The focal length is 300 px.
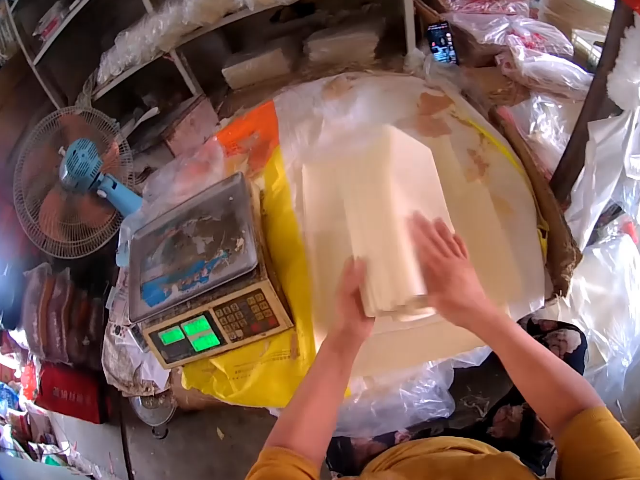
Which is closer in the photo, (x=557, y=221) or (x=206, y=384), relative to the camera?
(x=557, y=221)

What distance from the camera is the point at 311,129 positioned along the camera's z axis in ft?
2.282

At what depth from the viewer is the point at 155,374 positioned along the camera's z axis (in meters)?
0.598

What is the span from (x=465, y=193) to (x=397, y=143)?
0.214 m

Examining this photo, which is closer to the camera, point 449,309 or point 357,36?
point 449,309

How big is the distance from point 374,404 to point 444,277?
0.271m

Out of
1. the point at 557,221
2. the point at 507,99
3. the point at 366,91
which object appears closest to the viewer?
the point at 557,221

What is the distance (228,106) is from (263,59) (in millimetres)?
219

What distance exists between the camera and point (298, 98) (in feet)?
2.632

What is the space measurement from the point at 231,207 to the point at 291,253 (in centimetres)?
15.0

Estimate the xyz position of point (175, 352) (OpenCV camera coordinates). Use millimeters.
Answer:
(-308, 224, 526)

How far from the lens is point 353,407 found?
1.435 feet

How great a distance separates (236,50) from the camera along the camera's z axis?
3.508 ft

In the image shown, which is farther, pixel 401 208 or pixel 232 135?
pixel 232 135

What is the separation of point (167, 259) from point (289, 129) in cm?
43.5

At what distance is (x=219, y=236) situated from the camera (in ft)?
1.772

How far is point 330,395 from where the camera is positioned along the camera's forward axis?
0.355 meters

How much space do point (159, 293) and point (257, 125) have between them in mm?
542

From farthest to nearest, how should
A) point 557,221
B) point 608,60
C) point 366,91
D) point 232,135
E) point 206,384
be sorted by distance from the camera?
1. point 232,135
2. point 366,91
3. point 206,384
4. point 557,221
5. point 608,60

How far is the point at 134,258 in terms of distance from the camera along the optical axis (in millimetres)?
578

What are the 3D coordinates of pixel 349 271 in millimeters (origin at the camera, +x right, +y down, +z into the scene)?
(38, 41, 391)

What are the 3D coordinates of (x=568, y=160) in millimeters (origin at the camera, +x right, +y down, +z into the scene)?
(433, -147, 375)

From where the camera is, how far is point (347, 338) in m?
0.376
